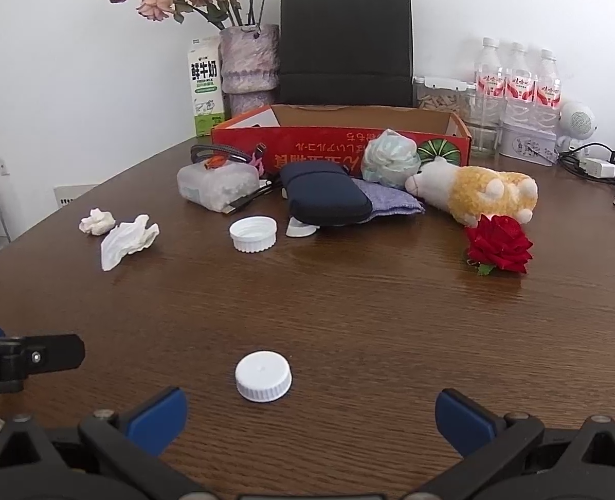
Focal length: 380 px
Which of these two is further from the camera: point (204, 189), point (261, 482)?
Point (204, 189) is the more distant one.
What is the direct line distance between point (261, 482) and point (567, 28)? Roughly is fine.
approx 90cm
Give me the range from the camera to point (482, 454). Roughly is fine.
It's about 6cm away.
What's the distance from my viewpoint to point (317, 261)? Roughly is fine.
Approximately 30cm.
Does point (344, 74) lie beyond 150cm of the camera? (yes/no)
No
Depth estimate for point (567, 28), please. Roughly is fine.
Point (567, 28) sits about 55cm away.
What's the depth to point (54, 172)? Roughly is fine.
Depth: 116cm.
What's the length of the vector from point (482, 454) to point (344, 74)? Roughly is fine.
roughly 71cm
